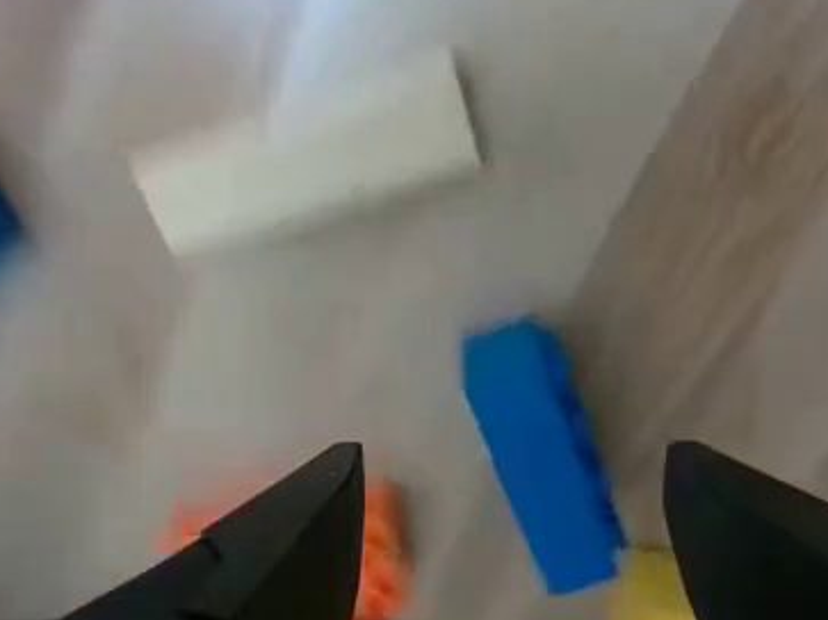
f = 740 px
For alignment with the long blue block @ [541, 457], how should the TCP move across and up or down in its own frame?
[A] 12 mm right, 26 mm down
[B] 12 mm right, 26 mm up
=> A
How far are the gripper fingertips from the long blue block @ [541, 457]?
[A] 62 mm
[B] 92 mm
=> A
